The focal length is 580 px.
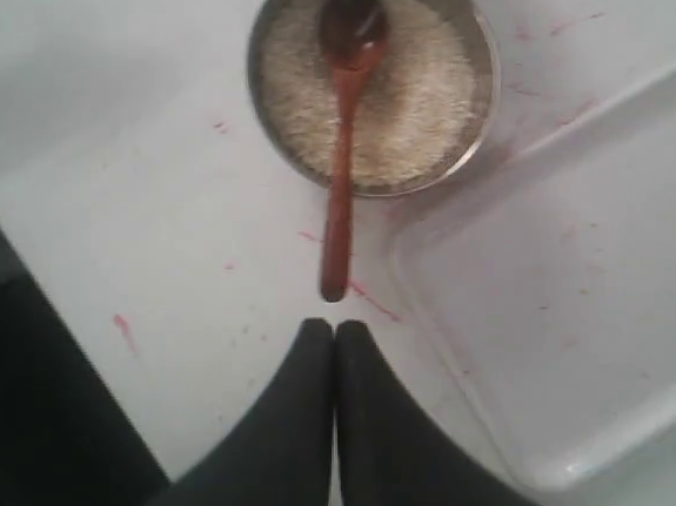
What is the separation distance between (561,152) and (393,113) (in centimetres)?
12.4

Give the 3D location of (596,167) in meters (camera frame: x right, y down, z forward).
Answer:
(0.170, -0.057, 0.384)

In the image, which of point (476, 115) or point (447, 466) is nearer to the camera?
point (447, 466)

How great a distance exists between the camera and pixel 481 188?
37.9 centimetres

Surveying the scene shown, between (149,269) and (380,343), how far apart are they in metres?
0.154

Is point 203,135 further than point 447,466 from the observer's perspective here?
Yes

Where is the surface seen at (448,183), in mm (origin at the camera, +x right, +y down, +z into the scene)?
(72, -46, 379)

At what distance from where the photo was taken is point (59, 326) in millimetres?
375

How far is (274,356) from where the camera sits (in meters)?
0.368

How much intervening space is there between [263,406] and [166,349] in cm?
29.8

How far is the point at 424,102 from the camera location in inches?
13.24

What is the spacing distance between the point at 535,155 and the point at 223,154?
204 millimetres

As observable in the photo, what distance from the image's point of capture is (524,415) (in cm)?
37.2

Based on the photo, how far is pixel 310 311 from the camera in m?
0.371

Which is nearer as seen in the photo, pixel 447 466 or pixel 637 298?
pixel 447 466

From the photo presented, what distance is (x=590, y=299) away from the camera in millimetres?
378

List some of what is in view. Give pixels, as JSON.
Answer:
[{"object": "spoon", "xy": [338, 188]}]

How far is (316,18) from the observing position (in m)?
0.327
